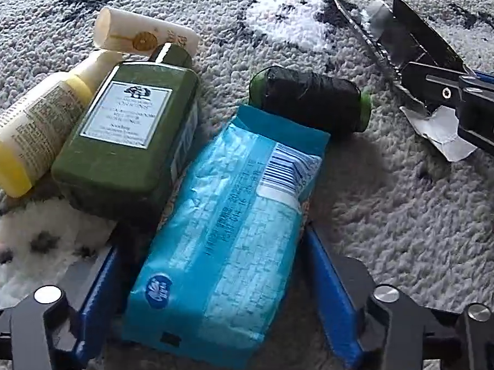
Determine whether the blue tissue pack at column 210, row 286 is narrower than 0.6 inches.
no
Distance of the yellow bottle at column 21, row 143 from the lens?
~4.3 inches
